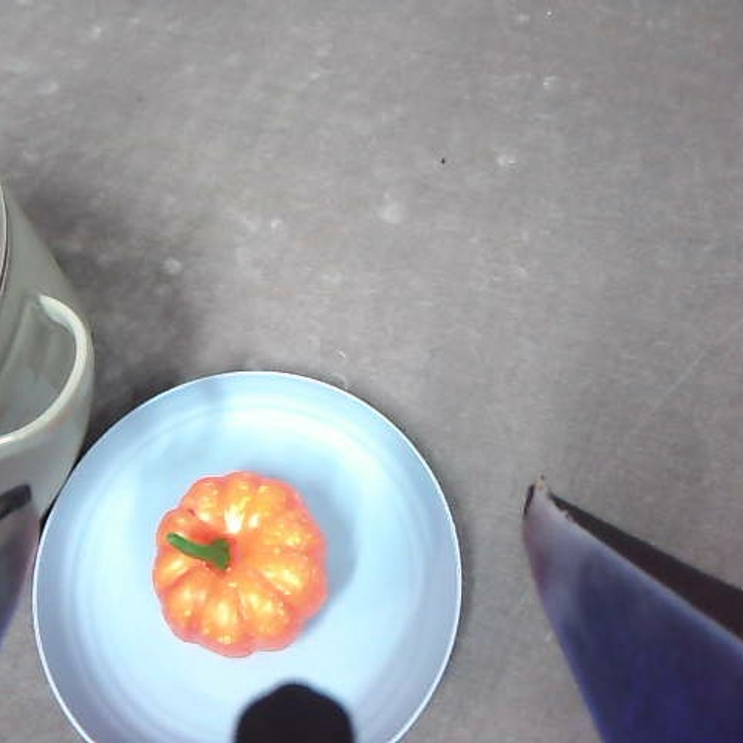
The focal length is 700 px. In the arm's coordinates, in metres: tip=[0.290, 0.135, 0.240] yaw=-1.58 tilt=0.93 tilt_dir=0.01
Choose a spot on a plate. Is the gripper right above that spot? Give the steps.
Plate: at (372, 466)
Spot straight below the gripper: (288, 680)
Error right in the image ≈ 0.044 m
Error up in the image ≈ 0.101 m
Image right, in the arm's axes = (cos(yaw), sin(yaw)) = (cos(-1.58), sin(-1.58)) = (-0.009, -1.000)
Image up, in the arm's axes = (-sin(yaw), cos(yaw)) = (1.000, -0.009)
Move = error right * image right + error up * image up = 0.044 * (-0.009, -1.000) + 0.101 * (1.000, -0.009) = (0.101, -0.045) m
Goal = tip + move = (0.290, 0.135) + (0.101, -0.045) = (0.391, 0.090) m
Distance to move = sqrt(0.101^2 + (-0.045)^2) = 0.111 m
Lined up (within 0.02 m)? 0.111 >= 0.02, so no
